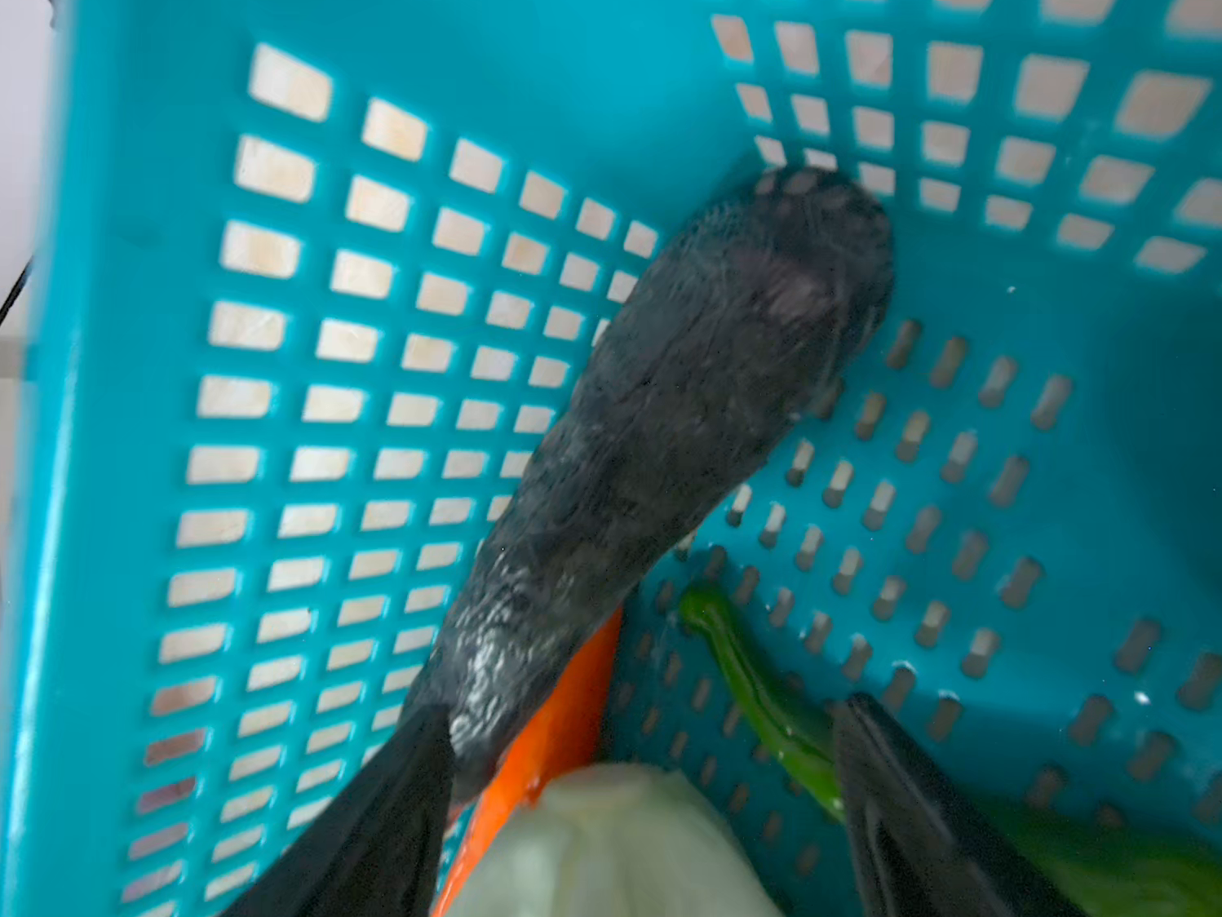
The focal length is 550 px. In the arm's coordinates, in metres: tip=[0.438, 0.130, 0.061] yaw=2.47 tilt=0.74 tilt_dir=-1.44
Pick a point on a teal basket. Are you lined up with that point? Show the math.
Teal basket: pixel (1102, 497)
Going straight down, the gripper lands at: (730, 647)
Error right in the image ≈ 0.068 m
Error up in the image ≈ 0.036 m
Image right, in the arm's axes = (cos(yaw), sin(yaw)) = (cos(2.47), sin(2.47)) = (-0.783, 0.622)
Image up, in the arm's axes = (-sin(yaw), cos(yaw)) = (-0.622, -0.783)
Move = error right * image right + error up * image up = 0.068 * (-0.783, 0.622) + 0.036 * (-0.622, -0.783) = (-0.076, 0.014) m
Goal = tip + move = (0.438, 0.130) + (-0.076, 0.014) = (0.362, 0.144) m
Distance to move = sqrt((-0.076)^2 + 0.014^2) = 0.077 m
Lined up (within 0.02 m)? 0.077 >= 0.02, so no
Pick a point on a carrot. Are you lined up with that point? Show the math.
Carrot: pixel (553, 749)
Going straight down, the gripper lands at: (730, 647)
Error right in the image ≈ -0.038 m
Error up in the image ≈ -0.025 m
Image right, in the arm's axes = (cos(yaw), sin(yaw)) = (cos(2.47), sin(2.47)) = (-0.783, 0.622)
Image up, in the arm's axes = (-sin(yaw), cos(yaw)) = (-0.622, -0.783)
Move = error right * image right + error up * image up = -0.038 * (-0.783, 0.622) + (-0.025) * (-0.622, -0.783) = (0.045, -0.004) m
Goal = tip + move = (0.438, 0.130) + (0.045, -0.004) = (0.483, 0.126) m
Distance to move = sqrt(0.045^2 + (-0.004)^2) = 0.045 m
Lined up (within 0.02 m)? 0.045 >= 0.02, so no
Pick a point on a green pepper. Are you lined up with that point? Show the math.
Green pepper: pixel (1135, 878)
Going straight down, the gripper lands at: (730, 647)
Error right in the image ≈ 0.070 m
Error up in the image ≈ -0.019 m
Image right, in the arm's axes = (cos(yaw), sin(yaw)) = (cos(2.47), sin(2.47)) = (-0.783, 0.622)
Image up, in the arm's axes = (-sin(yaw), cos(yaw)) = (-0.622, -0.783)
Move = error right * image right + error up * image up = 0.070 * (-0.783, 0.622) + (-0.019) * (-0.622, -0.783) = (-0.043, 0.058) m
Goal = tip + move = (0.438, 0.130) + (-0.043, 0.058) = (0.395, 0.188) m
Distance to move = sqrt((-0.043)^2 + 0.058^2) = 0.072 m
Lined up (within 0.02 m)? 0.072 >= 0.02, so no
